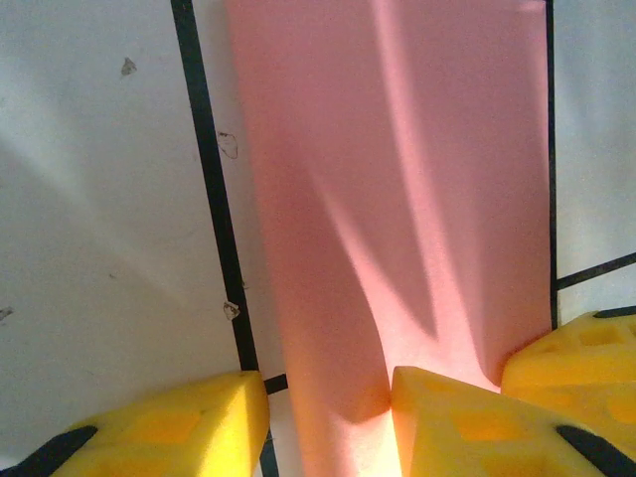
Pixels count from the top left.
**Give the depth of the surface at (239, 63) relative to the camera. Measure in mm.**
Looking through the camera, the surface at (239, 63) is about 80 mm away.

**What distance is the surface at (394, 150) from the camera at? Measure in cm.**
The surface at (394, 150) appears at a camera distance of 9.5 cm.

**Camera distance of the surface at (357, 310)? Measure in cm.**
From the lens, the surface at (357, 310) is about 9.7 cm away.

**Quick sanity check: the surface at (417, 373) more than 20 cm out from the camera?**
No.

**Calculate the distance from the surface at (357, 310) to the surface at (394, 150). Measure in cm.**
The direct distance between the surface at (357, 310) and the surface at (394, 150) works out to 4.0 cm.

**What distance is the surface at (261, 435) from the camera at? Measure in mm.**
The distance between the lens and the surface at (261, 435) is 93 mm.

